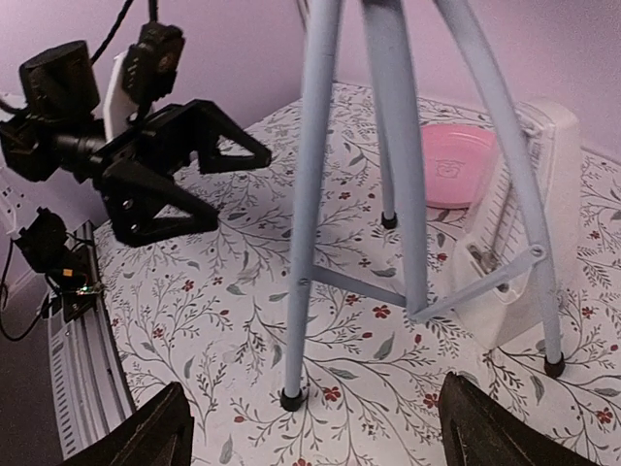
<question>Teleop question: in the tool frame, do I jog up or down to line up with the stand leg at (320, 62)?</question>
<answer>Up.</answer>
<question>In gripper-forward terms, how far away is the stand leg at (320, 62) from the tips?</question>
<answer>0.08 m.</answer>
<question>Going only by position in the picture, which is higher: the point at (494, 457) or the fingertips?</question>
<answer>The fingertips.</answer>
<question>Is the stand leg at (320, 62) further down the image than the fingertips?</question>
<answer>No.</answer>
